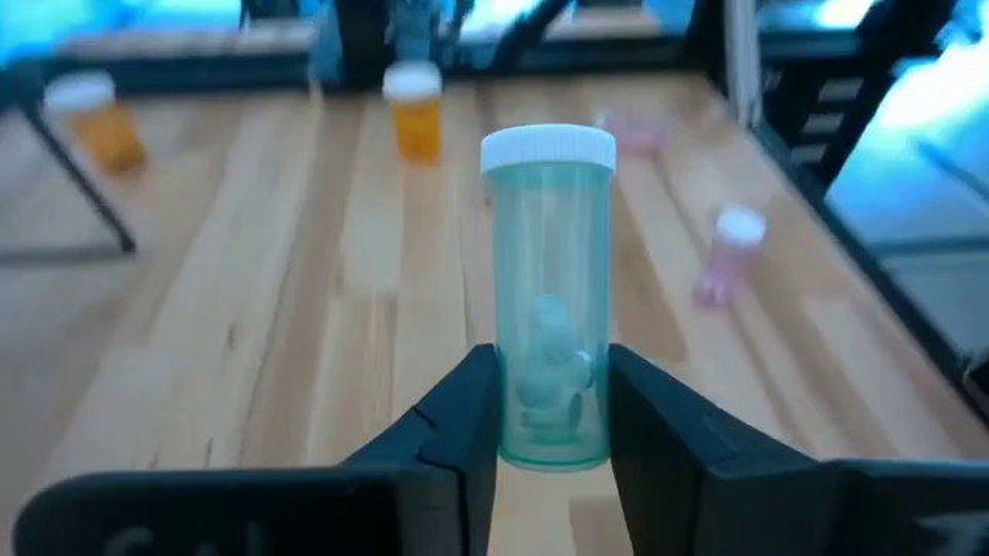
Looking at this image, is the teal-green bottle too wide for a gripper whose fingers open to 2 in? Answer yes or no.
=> no
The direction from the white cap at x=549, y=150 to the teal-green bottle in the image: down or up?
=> down
